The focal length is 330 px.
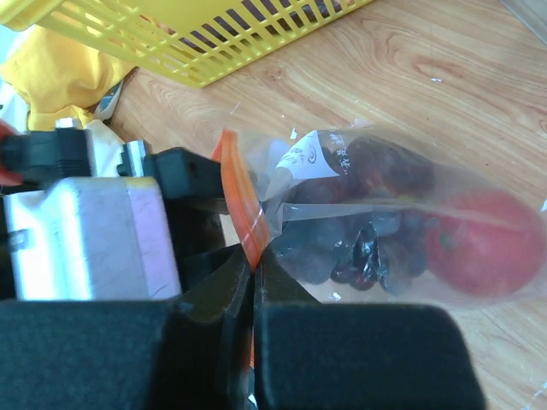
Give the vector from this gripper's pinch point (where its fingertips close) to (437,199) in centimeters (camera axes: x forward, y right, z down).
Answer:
(17.0, 16.7, -2.3)

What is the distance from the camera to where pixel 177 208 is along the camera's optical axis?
0.486 feet

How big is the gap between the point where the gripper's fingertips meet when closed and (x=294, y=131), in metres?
0.272

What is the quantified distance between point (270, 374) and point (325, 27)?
43.3 cm

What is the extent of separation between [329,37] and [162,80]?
0.839ft

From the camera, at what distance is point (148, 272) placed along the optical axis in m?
0.085

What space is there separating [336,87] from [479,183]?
181 mm

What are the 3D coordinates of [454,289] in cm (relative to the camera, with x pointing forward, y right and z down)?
(31.2, 17.4, 8.3)

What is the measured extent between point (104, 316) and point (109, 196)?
0.058 m

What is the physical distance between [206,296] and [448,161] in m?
0.314

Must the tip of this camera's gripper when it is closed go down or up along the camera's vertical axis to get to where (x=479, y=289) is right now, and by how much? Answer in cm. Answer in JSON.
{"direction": "down", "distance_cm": 6.0}

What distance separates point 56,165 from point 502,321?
35.3 centimetres

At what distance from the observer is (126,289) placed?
81mm

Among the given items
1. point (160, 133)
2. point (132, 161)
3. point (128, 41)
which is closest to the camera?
point (132, 161)

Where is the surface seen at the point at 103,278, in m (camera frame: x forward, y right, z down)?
(0.077, -0.039, 0.018)

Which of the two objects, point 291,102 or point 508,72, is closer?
point 508,72

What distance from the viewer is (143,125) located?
19.88 inches

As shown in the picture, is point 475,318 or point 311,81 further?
point 311,81

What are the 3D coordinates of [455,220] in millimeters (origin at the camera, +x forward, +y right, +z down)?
(311, 174, 17)

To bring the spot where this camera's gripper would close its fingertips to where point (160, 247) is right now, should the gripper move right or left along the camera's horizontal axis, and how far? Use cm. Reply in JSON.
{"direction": "left", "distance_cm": 2.3}

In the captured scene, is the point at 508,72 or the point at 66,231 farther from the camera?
the point at 508,72

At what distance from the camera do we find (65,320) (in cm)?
3.2

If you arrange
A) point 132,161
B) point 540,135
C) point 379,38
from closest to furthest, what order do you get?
point 132,161 < point 540,135 < point 379,38

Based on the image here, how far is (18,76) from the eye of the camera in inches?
18.08

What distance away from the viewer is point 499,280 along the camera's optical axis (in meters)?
0.293

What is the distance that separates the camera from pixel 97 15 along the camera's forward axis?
28.1 centimetres

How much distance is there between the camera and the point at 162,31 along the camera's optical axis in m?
0.324
